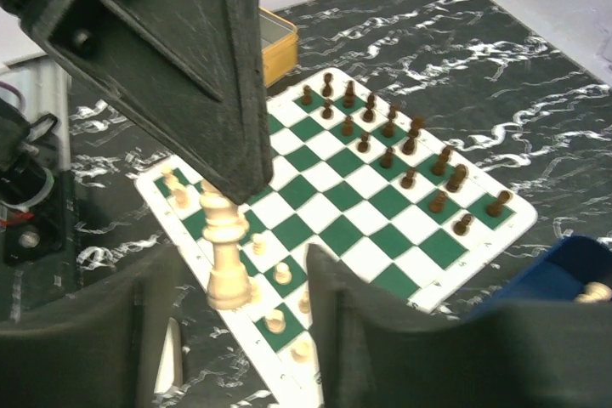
Sideways move to line up with the blue tray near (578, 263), please. Use mm. A rough figure will do.

Right by 301 mm

Tell me how far the end effector's fingertips are from the board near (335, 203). Use mm. A rough figure will do.

288 mm

By how much should the gripper move forward to bring its tips level with the blue tray (mm)? A rough figure will do.

90 mm

